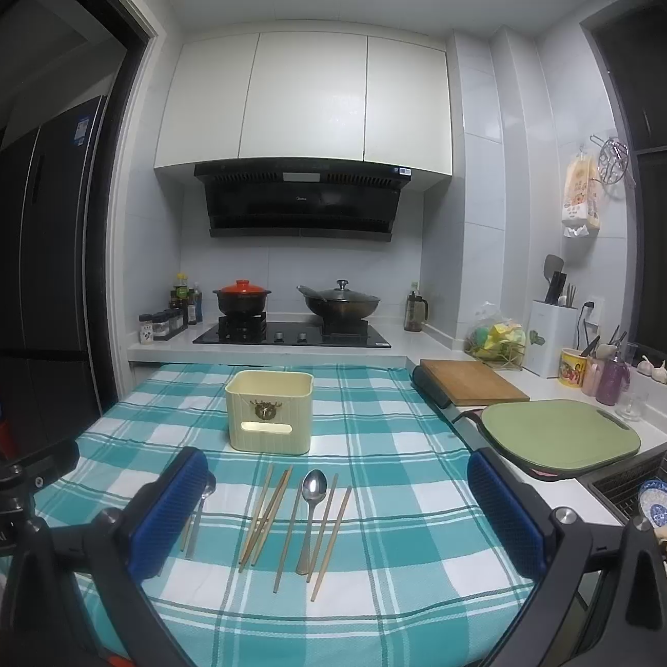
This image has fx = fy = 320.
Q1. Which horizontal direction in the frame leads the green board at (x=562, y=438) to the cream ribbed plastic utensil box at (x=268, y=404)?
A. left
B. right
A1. A

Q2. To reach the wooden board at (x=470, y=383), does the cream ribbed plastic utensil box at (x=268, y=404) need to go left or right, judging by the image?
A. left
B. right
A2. B

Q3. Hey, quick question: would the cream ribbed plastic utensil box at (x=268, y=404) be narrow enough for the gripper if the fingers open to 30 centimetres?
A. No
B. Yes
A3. B

